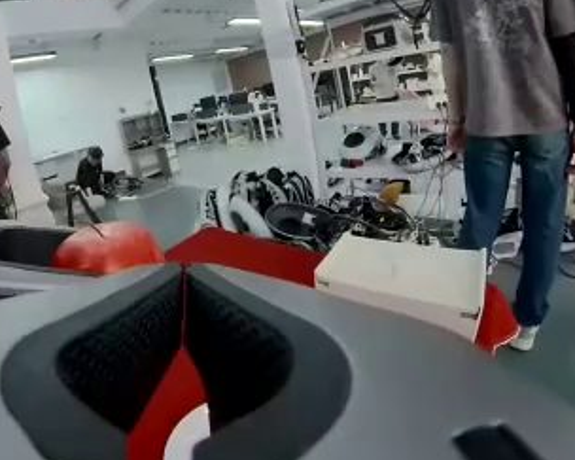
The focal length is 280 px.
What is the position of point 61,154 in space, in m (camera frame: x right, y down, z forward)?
(-3.381, -0.953, 3.344)

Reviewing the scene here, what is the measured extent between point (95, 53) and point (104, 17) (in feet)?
4.067

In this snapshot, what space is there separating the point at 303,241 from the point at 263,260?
1288mm

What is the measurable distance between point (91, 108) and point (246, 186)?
3444mm

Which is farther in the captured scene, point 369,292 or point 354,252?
point 354,252

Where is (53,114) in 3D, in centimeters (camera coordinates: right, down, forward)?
(-355.7, -158.8, 316.7)

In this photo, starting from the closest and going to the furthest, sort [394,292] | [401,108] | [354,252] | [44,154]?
[394,292] < [354,252] < [401,108] < [44,154]

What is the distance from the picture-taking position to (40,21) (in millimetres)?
1824

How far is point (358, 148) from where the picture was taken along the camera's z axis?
2.329 meters

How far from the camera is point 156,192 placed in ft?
11.874

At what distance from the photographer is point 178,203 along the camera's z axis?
10.810 feet

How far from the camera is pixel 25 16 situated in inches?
65.37

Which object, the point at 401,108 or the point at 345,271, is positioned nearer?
the point at 345,271

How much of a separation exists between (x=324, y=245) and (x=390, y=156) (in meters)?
1.006

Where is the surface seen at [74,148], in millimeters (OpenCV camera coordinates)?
(-3309, -1106, 3551)

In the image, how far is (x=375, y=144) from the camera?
2368mm

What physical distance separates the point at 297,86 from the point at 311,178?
2.524 ft

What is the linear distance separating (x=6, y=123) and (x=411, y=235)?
270.2 cm

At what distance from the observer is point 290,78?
6.645 ft

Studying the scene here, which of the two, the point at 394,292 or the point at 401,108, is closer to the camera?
the point at 394,292

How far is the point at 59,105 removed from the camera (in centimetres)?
319.0

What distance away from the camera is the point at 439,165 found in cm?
190.1

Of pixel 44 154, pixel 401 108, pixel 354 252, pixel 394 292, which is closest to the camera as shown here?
pixel 394 292
